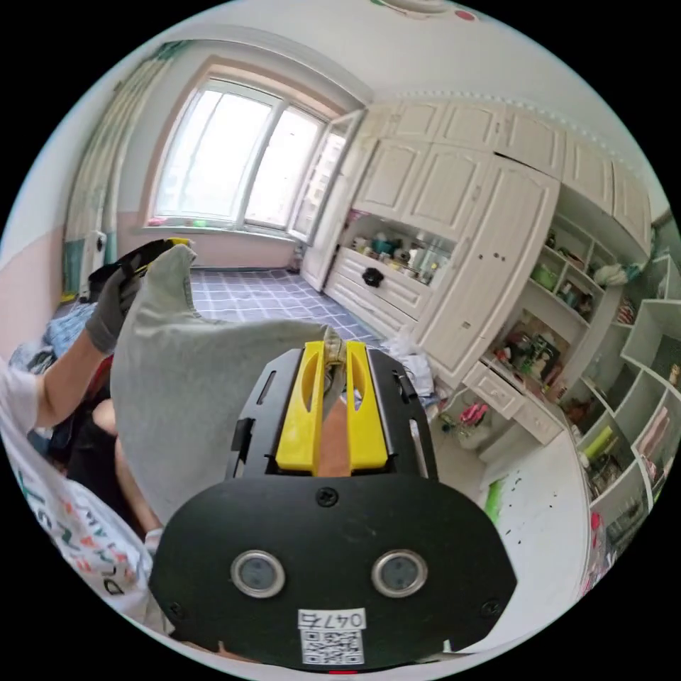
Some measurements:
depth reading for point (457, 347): 168 cm
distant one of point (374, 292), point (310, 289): Point (310, 289)
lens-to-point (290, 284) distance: 276 cm
